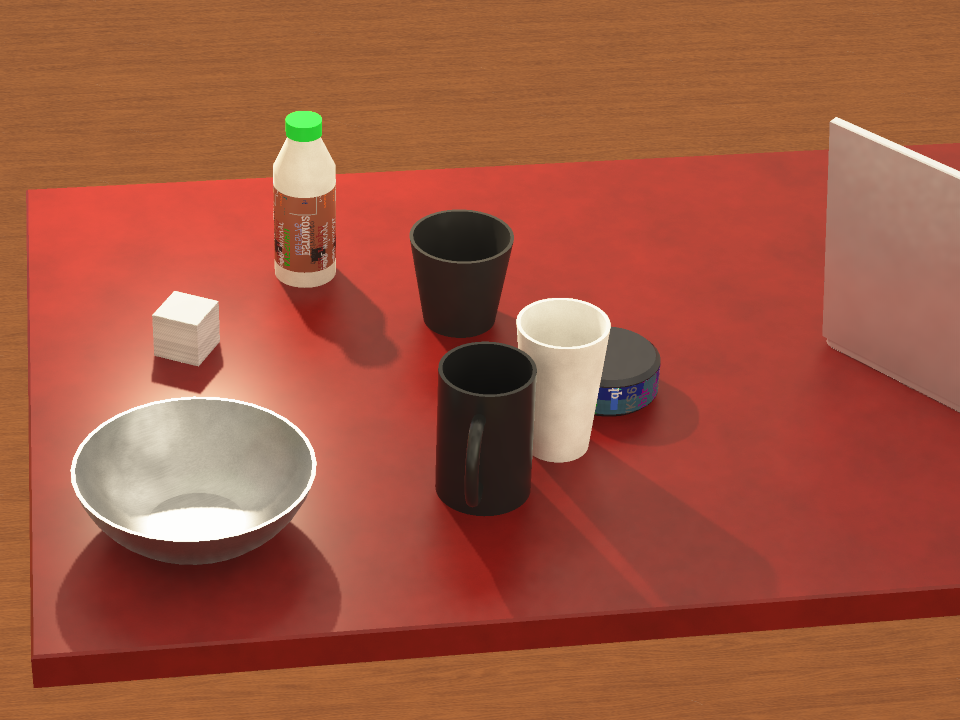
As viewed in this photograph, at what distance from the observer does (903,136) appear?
400.3cm

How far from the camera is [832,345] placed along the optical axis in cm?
205.7

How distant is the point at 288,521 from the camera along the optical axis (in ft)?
5.845

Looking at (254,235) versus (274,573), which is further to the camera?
(254,235)

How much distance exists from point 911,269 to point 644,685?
105.0cm

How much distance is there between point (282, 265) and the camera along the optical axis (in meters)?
2.109

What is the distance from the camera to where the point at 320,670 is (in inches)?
113.65

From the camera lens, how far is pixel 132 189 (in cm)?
224.1

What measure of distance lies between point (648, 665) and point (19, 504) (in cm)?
82.3

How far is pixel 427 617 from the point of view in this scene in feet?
5.767

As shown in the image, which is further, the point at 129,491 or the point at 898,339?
the point at 898,339

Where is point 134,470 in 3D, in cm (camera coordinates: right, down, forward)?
(-25.7, 8.2, 185.8)

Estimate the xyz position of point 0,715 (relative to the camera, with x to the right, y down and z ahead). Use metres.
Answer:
(-0.539, 0.400, 2.807)

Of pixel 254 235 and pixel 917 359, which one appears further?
pixel 254 235

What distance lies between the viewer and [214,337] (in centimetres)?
202.7

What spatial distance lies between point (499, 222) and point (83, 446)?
0.425 metres

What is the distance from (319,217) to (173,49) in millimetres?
2171
